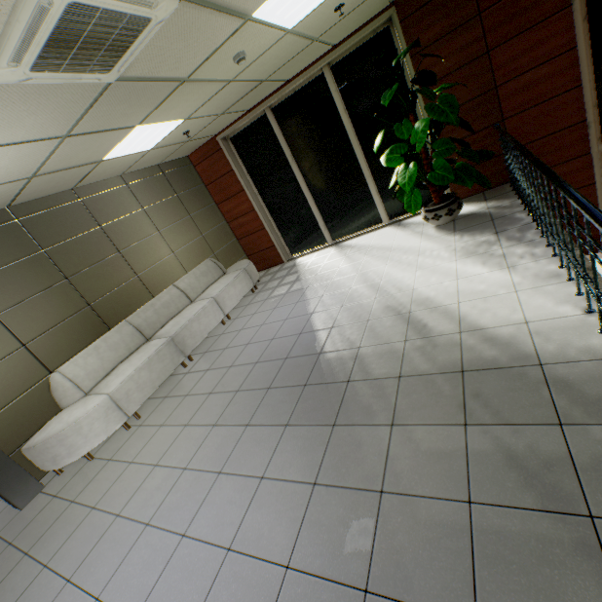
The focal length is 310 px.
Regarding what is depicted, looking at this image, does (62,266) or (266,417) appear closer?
(266,417)

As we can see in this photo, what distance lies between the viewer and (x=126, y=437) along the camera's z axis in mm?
4125

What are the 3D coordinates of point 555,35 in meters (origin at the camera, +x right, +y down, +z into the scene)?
(3.54, -3.69, 4.33)

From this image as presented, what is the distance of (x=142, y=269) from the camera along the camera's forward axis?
5.82 m

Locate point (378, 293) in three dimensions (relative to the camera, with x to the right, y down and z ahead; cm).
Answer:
(105, -10, 423)

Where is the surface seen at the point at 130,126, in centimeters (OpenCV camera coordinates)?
(-216, -221, 390)

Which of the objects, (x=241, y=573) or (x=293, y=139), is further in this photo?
(x=293, y=139)

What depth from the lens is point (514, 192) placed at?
4962 mm

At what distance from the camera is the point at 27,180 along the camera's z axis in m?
3.82

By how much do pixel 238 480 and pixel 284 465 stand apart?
0.44m

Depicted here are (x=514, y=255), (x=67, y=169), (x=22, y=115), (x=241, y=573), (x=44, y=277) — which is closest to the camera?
(x=241, y=573)

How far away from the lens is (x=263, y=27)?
3.30 metres

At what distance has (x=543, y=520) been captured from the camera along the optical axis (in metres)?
1.51

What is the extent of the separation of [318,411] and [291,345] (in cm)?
139

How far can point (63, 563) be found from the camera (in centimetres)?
273

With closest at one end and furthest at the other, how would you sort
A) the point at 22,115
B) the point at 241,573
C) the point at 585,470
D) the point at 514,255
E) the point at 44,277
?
the point at 585,470 → the point at 241,573 → the point at 22,115 → the point at 514,255 → the point at 44,277

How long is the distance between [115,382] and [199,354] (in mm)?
1399

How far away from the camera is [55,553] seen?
289 centimetres

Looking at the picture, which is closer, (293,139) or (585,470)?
(585,470)

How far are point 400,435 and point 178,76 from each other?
4098 mm

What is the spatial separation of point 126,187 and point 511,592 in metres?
7.09

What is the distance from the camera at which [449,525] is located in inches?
65.7

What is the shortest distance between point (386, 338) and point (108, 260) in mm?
4804
